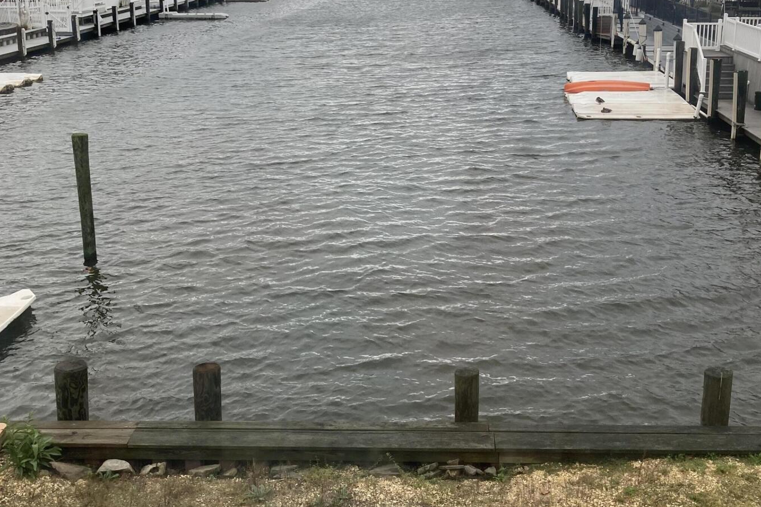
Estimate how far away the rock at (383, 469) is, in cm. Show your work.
Edges: (369, 471), (402, 469)
Actual span ~ 35.0 cm
Apparent span = sqrt((402 - 369)**2 + (471 - 469)**2) = 33 px
Focal length ~ 920 px
Distance = focal length * actual span / apparent span = 920 * 35.0 / 33 = 975.8 cm
